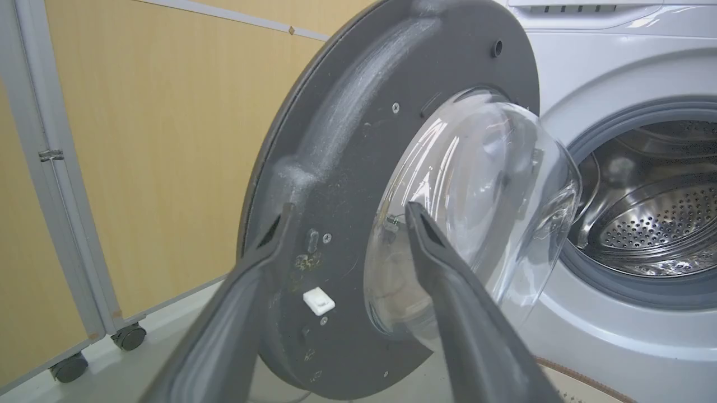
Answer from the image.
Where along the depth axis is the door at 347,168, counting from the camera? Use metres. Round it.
about 0.19 m
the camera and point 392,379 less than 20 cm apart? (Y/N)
N
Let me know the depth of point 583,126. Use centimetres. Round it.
about 44 cm
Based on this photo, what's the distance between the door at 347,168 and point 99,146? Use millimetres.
about 562 mm
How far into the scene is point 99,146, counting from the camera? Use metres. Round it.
about 0.49 m
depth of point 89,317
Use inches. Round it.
about 22 in
